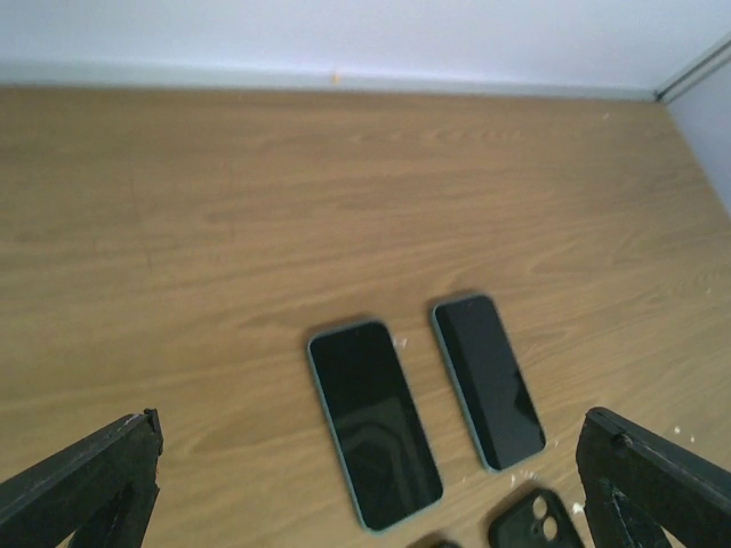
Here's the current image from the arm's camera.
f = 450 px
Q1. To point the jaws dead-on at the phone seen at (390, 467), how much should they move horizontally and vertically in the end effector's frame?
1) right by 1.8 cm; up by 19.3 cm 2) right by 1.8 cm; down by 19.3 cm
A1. 2

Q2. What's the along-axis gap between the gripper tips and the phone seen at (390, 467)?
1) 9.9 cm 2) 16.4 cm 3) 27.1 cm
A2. 2

